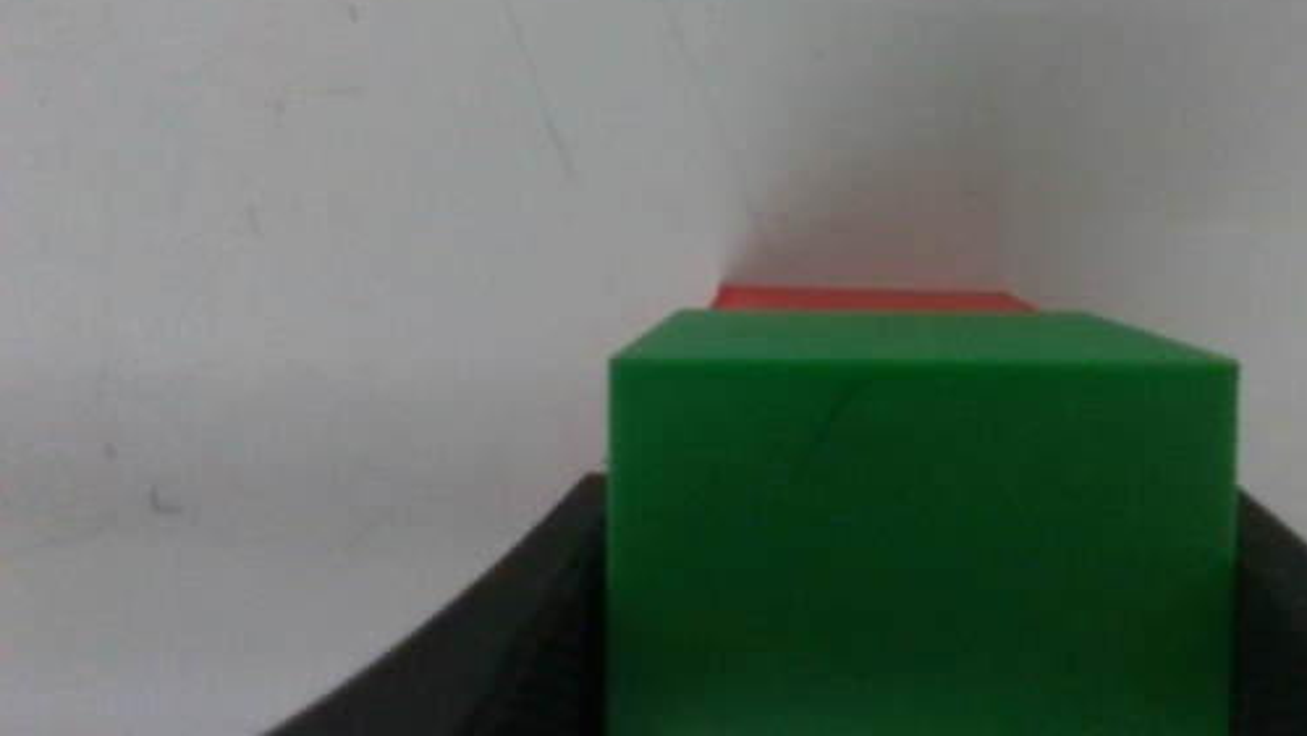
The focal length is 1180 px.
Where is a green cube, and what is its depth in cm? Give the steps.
Pixel: (925, 488)
Edges: (608, 523), (1234, 523)
Span in pixels = 1234 - 608 = 626 px
Real span: about 5.4 cm
Distance = focal length * real span / span in pixels = 1180 * 5.4 / 626 = 10.2 cm
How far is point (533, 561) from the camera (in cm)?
9.7
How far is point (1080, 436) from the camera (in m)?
0.10
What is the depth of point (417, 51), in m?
0.19
